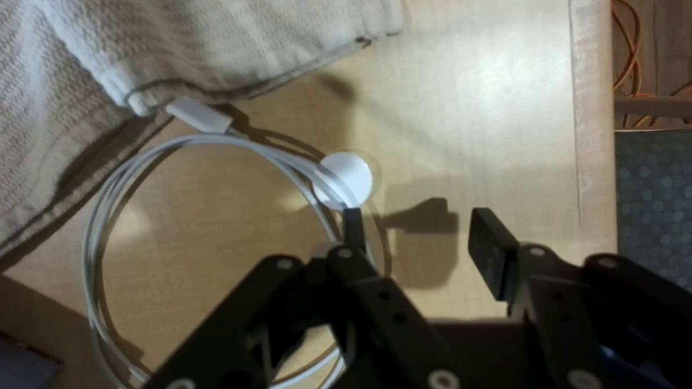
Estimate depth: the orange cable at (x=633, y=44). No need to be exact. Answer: about 967 mm
